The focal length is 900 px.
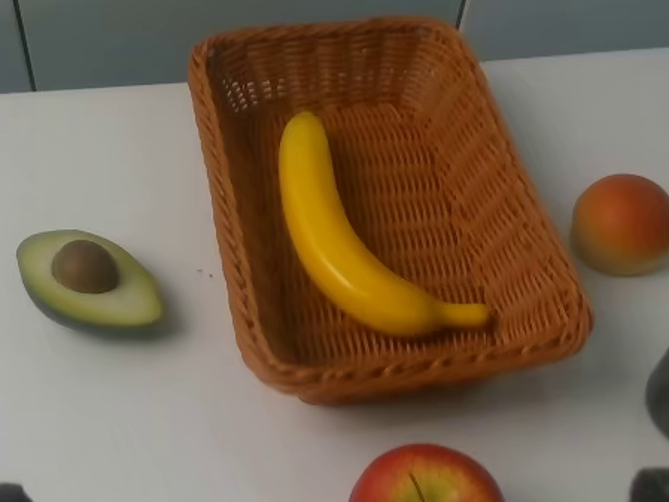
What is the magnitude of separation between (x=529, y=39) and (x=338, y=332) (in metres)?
0.494

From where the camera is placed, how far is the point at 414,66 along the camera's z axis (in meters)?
0.664

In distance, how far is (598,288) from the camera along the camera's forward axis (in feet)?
1.997

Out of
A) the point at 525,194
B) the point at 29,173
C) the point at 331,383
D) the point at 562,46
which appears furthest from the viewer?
the point at 562,46

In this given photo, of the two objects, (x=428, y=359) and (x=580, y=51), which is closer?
(x=428, y=359)

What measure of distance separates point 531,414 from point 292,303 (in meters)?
0.157

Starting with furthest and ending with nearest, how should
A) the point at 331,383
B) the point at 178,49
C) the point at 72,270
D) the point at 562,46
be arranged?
the point at 562,46, the point at 178,49, the point at 72,270, the point at 331,383

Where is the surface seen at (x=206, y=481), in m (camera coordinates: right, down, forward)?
(-0.070, 0.126, 0.489)

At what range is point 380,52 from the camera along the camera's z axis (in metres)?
0.656

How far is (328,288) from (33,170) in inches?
9.08

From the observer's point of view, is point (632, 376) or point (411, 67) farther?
point (411, 67)

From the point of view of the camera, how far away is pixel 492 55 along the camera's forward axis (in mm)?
925

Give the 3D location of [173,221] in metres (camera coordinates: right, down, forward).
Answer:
(-0.108, -0.020, 0.602)

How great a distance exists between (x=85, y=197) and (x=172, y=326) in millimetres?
121

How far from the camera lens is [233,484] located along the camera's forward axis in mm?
489

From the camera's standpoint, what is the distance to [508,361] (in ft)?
1.563

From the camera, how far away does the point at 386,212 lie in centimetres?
60.7

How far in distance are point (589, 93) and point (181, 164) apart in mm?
330

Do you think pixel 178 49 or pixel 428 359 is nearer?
pixel 428 359

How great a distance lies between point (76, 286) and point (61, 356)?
44 mm

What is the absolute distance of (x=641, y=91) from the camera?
29.18 inches

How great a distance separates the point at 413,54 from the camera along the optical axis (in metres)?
0.661

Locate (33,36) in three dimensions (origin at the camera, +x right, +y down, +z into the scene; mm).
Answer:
(-242, -172, 733)
